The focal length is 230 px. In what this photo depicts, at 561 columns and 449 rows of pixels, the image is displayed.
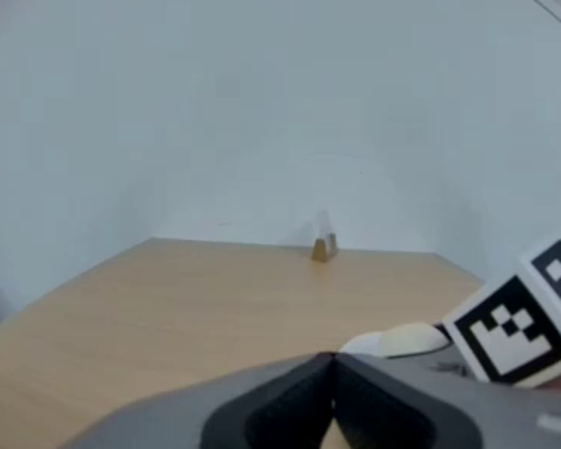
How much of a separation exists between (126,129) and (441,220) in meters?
1.07

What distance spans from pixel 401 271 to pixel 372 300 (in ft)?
0.66

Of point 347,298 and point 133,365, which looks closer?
point 133,365

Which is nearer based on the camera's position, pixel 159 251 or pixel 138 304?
pixel 138 304

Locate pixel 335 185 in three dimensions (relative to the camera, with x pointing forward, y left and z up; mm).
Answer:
(674, -163, 119)

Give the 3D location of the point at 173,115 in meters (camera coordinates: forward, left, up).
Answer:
(0.640, 0.320, 0.322)

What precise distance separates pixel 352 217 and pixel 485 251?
60.3 cm

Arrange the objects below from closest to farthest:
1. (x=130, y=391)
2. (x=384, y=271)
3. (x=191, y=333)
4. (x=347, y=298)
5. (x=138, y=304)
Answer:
1. (x=130, y=391)
2. (x=191, y=333)
3. (x=138, y=304)
4. (x=347, y=298)
5. (x=384, y=271)

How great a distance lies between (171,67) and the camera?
2.011 feet

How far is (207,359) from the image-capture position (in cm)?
25.1

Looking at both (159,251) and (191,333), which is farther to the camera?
(159,251)

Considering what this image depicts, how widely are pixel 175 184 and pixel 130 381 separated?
0.57 meters

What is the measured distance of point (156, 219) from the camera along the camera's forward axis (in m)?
0.70

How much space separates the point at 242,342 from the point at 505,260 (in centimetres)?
110.4

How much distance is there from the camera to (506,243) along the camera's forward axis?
2.283 ft

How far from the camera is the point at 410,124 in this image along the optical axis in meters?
0.63

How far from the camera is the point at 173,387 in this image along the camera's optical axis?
206 millimetres

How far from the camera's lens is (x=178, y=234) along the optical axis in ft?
2.32

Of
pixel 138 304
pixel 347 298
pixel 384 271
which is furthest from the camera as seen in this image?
pixel 384 271

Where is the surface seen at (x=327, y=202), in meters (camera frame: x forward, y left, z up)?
(0.684, -0.142, 0.068)

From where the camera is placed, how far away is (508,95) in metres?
0.58

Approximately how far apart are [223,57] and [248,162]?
0.33 m

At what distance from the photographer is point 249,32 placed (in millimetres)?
590
